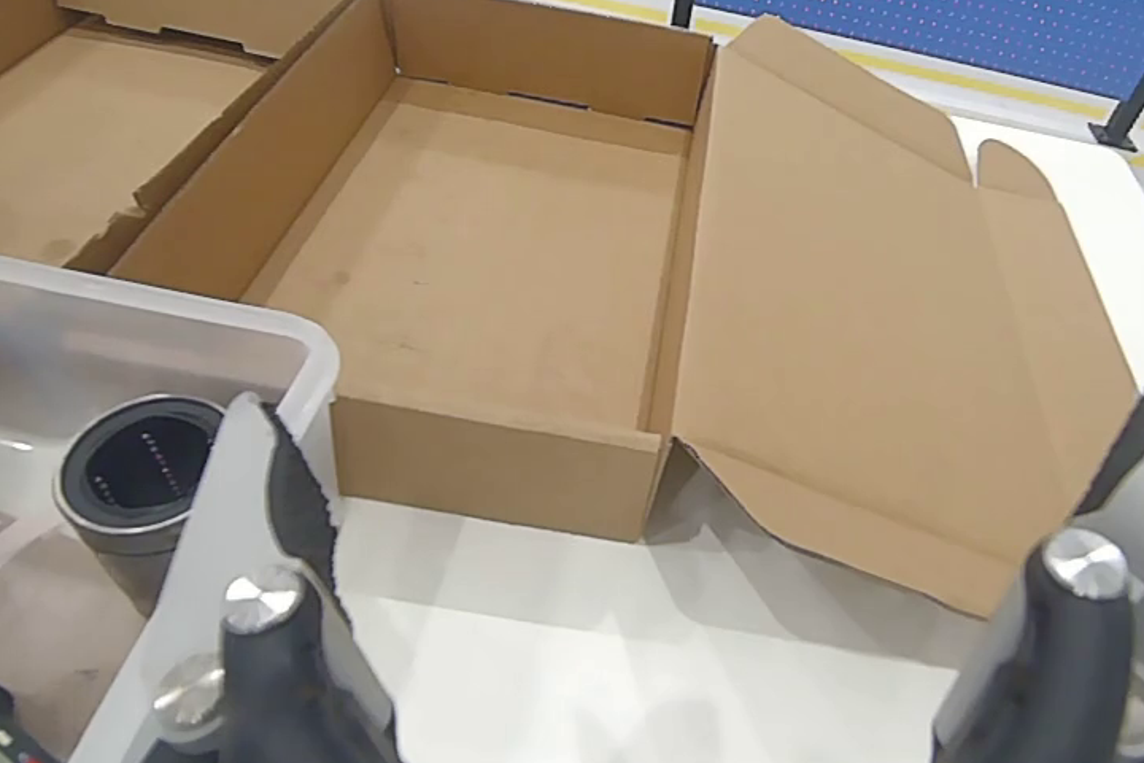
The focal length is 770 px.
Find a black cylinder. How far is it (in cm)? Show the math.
Pixel: (135, 479)
Edges: (99, 563), (157, 394)
Span in the image = √((157 − 99)² + (563 − 394)²) = 179 px
True span ≈ 5.2 cm
Distance from the camera = focal length × true span ÷ span in the image = 770 × 5.2 ÷ 179 = 22.4 cm
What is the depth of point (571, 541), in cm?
30.4
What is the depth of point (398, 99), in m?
0.485
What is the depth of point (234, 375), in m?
0.244
